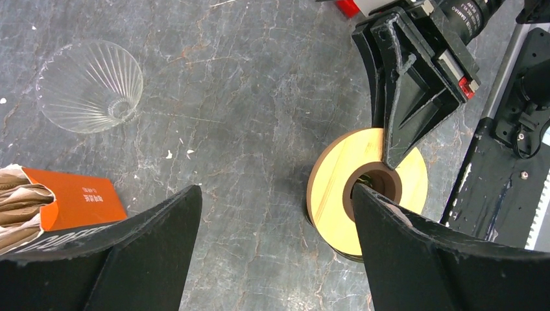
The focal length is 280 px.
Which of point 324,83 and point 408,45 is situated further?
point 324,83

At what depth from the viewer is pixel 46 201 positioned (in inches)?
8.34

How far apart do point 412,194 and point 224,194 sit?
0.686 feet

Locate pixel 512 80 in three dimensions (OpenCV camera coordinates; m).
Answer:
(0.346, -0.113, 0.412)

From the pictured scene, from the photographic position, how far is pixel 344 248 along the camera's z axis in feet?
0.785

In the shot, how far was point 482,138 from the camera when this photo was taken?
397mm

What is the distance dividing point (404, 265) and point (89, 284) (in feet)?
0.280

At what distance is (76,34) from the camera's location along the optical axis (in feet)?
1.154

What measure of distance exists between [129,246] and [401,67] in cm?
21.9

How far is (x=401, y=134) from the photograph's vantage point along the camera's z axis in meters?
0.234

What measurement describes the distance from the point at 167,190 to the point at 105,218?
0.074 metres

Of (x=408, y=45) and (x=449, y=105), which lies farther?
(x=449, y=105)

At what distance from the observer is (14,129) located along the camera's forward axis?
32.6 centimetres

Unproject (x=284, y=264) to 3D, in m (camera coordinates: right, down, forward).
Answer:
(0.006, 0.131, 0.340)

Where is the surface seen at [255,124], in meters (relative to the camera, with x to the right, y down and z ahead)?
(-0.031, -0.041, 0.362)

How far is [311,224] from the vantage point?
13.50 inches

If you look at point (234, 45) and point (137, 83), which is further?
point (234, 45)

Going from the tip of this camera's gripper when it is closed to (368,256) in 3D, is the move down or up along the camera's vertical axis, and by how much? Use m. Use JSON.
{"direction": "down", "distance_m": 0.025}

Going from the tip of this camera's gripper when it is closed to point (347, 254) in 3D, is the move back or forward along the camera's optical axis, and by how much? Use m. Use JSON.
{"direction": "forward", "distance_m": 0.096}

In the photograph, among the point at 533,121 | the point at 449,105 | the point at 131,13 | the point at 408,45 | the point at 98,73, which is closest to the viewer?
the point at 408,45

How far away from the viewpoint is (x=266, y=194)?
1.148 ft

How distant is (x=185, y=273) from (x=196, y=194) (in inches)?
1.44

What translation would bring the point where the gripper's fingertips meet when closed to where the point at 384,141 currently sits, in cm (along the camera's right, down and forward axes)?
(8.9, -3.1, 8.3)

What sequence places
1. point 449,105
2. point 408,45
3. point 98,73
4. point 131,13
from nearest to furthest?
point 408,45
point 449,105
point 98,73
point 131,13

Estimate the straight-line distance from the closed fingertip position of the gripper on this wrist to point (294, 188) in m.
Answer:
0.208

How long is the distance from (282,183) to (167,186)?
5.52 inches

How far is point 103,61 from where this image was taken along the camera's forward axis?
34.5 centimetres
